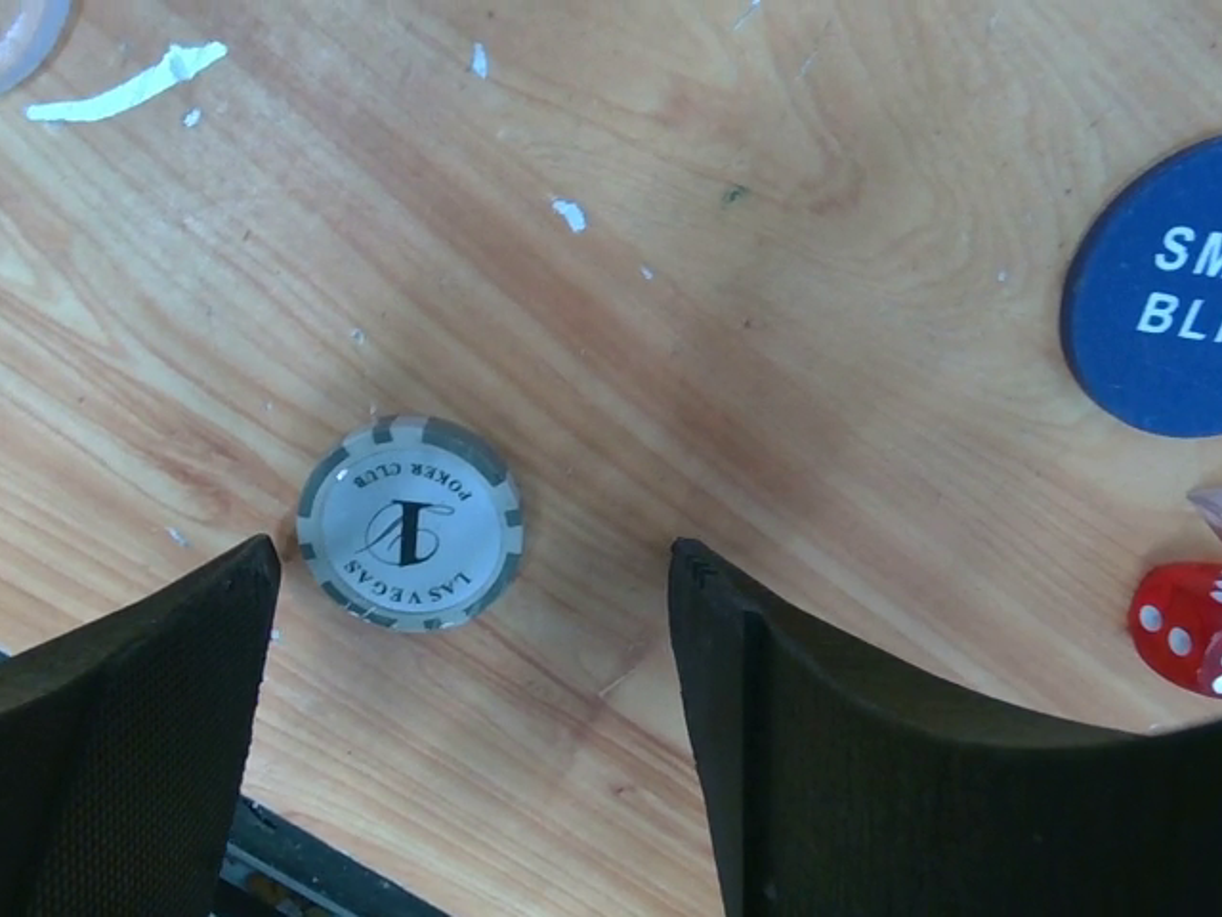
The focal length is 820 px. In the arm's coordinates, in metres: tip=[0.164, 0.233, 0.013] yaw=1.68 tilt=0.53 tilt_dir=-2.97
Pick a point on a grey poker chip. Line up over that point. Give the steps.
Grey poker chip: at (411, 533)
Where the gripper would land: (475, 561)
Gap right in the image ~ -0.010 m
Gap up in the image ~ 0.006 m
Image right, in the arm's axes = (cos(yaw), sin(yaw)) = (cos(1.68), sin(1.68)) = (-0.109, 0.994)
Image up, in the arm's axes = (-sin(yaw), cos(yaw)) = (-0.994, -0.109)
Move = gap right * image right + gap up * image up = -0.010 * (-0.109, 0.994) + 0.006 * (-0.994, -0.109) = (-0.005, -0.011) m
Goal = tip + move = (0.164, 0.233) + (-0.005, -0.011) = (0.159, 0.222) m
Distance to move = sqrt((-0.005)**2 + (-0.011)**2) = 0.012 m
Lined up already (within 0.02 m)? 0.012 < 0.02, so yes
